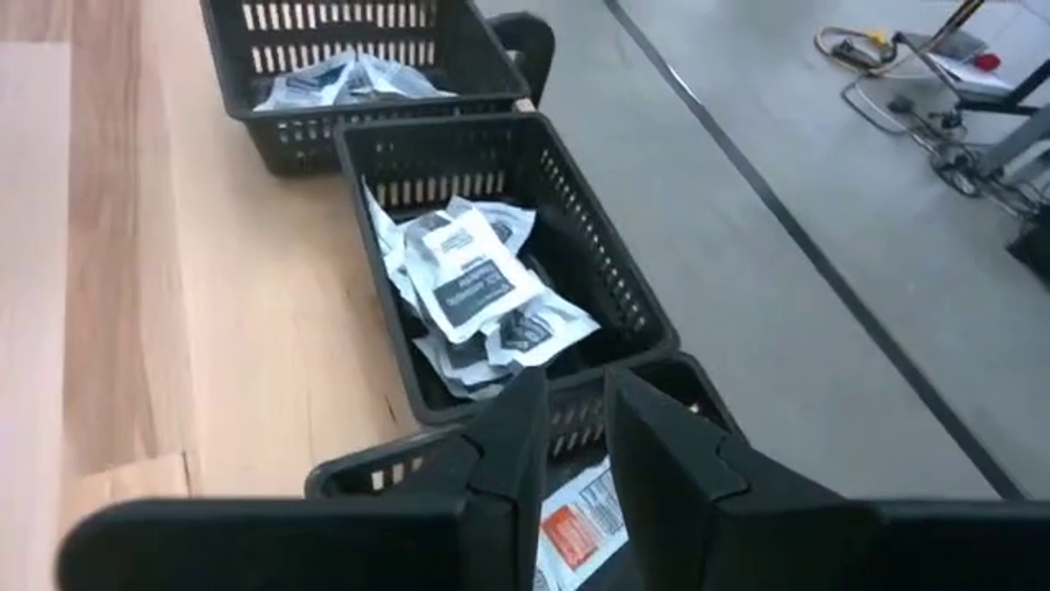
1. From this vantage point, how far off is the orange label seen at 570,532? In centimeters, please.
around 21.6 centimeters
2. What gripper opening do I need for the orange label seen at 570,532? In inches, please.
around 0.8 inches
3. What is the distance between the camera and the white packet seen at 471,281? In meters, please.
around 0.248 meters
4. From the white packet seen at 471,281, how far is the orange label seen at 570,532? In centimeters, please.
around 11.5 centimeters
